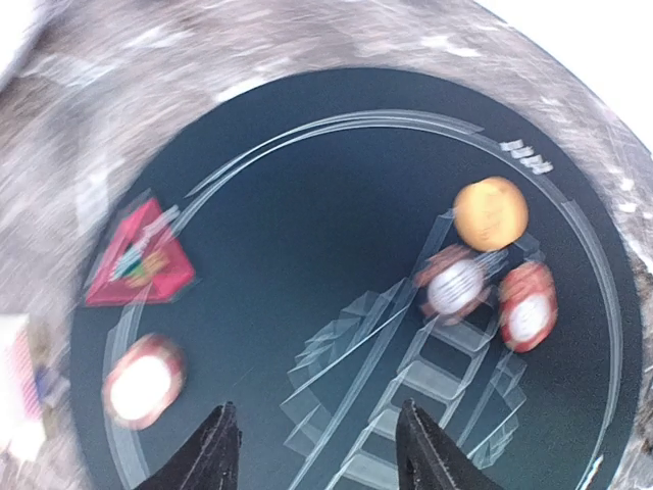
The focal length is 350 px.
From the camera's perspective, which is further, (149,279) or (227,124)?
(227,124)

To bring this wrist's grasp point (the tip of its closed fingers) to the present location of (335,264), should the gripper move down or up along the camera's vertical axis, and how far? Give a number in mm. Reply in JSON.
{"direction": "up", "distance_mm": 40}

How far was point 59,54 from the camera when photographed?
23.4cm

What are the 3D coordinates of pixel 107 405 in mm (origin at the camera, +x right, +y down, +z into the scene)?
(-139, 106, 187)

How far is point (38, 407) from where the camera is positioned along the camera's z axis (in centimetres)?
16.9

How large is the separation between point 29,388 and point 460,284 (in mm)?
297

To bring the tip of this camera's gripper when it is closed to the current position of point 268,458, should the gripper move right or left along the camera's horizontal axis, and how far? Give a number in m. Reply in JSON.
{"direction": "left", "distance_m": 0.031}

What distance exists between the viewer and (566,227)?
0.233 metres

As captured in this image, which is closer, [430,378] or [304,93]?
[430,378]

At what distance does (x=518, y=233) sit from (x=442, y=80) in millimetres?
134

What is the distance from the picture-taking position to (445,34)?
26.0 centimetres

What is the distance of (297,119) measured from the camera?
0.231 m

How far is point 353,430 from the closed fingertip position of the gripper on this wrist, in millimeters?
123

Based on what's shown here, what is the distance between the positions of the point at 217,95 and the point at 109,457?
269 mm

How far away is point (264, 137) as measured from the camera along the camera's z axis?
0.744 ft

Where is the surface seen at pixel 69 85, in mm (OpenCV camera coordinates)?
(-214, -139, 228)

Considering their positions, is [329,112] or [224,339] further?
[329,112]

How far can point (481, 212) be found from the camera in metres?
0.226

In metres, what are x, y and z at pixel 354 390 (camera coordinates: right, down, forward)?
(0.023, 0.089, 0.201)

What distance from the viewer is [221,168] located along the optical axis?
22.1 cm

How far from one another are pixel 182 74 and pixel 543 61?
1.107 feet

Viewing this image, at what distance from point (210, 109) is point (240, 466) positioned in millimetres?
241

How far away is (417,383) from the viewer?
20.4 cm

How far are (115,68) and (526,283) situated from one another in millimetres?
359

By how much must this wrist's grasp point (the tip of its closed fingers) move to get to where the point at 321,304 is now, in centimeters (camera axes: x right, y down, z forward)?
(0.2, -1.6, 11.6)
